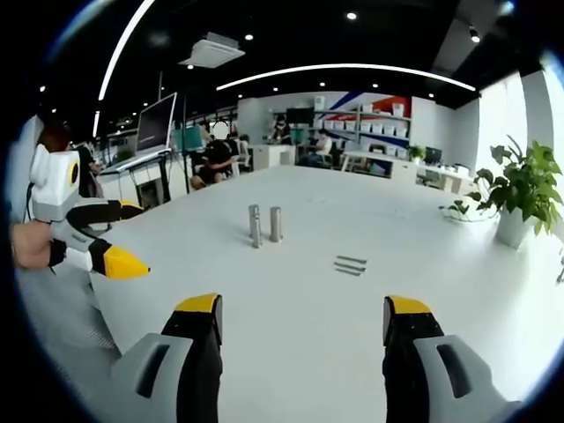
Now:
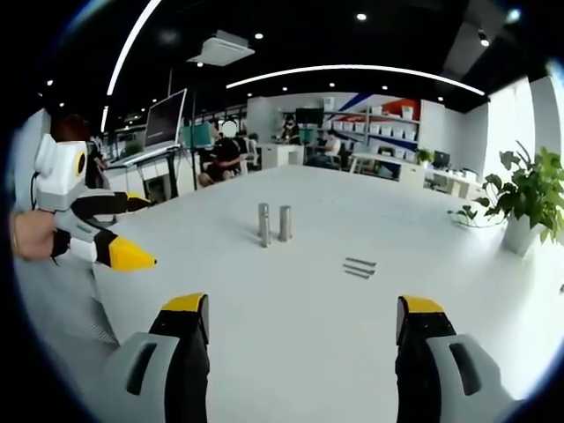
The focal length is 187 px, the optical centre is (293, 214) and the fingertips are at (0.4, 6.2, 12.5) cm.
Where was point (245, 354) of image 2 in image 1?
[240, 354]
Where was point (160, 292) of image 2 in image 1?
[157, 297]
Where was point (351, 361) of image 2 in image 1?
[342, 359]
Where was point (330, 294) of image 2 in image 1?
[321, 293]
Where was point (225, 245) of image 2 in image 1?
[217, 248]
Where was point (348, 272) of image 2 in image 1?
[339, 270]
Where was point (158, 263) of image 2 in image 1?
[151, 270]
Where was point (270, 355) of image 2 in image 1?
[263, 354]
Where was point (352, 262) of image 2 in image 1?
[343, 260]
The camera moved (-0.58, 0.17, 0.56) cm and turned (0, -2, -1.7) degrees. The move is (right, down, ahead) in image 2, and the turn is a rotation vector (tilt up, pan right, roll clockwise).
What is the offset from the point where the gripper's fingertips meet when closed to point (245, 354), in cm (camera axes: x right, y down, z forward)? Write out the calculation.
Match in image 1: (240, 354)
Lens distortion: too large to triangulate
Depth ≈ 14.1 cm
Right of the camera ≈ -4.7 cm
Down from the camera ≈ 13.7 cm
Offset = (right, down, depth) − fingertips = (-4.7, 13.7, 14.1) − (0.4, 6.2, 12.5) = (-5.1, 7.5, 1.6) cm
Between the fingers? no
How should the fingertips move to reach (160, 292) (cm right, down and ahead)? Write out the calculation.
Match in image 1: (157, 297)
Lens distortion: too large to triangulate
Depth ≈ 19.5 cm
Right of the camera ≈ -18.5 cm
Down from the camera ≈ 10.8 cm
Offset = (right, down, depth) − fingertips = (-18.5, 10.8, 19.5) − (0.4, 6.2, 12.5) = (-18.9, 4.6, 7.0) cm
Between the fingers? no
